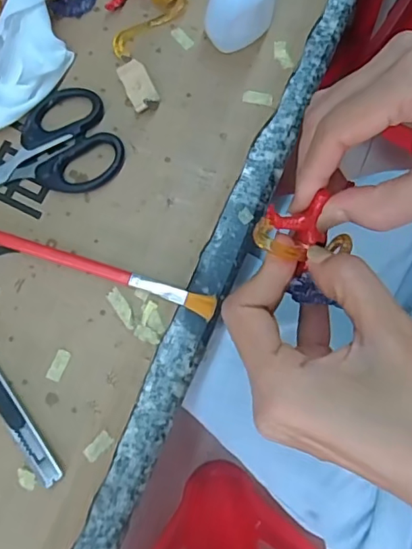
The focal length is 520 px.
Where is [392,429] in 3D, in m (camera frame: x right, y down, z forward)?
(0.066, 0.053, 0.200)

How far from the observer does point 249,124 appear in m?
0.314

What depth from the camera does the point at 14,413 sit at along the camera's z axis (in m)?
0.292

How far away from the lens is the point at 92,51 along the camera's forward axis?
0.320 m

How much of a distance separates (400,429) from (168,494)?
87.4 cm

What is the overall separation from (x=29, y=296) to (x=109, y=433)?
8.6cm

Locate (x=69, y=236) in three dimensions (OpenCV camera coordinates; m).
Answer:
(-0.080, -0.024, 0.308)

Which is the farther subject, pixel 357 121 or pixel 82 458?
pixel 82 458

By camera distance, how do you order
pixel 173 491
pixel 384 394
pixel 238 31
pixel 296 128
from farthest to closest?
pixel 173 491 → pixel 296 128 → pixel 238 31 → pixel 384 394

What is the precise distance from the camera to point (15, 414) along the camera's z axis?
11.51 inches

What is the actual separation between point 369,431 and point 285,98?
20.7 cm

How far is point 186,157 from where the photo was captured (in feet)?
1.019

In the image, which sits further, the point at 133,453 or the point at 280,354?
the point at 133,453

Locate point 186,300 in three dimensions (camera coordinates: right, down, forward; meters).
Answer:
(-0.011, 0.012, 0.299)

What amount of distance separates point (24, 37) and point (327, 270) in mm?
220

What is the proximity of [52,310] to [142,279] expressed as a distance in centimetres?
5.4

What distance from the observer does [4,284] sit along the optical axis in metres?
0.306

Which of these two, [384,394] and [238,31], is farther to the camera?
[238,31]

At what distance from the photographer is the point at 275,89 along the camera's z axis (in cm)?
31.6

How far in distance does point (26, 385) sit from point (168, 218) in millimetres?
118

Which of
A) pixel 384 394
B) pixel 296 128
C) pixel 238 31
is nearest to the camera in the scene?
pixel 384 394

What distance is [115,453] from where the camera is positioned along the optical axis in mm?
304

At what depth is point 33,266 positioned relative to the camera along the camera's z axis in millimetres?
306
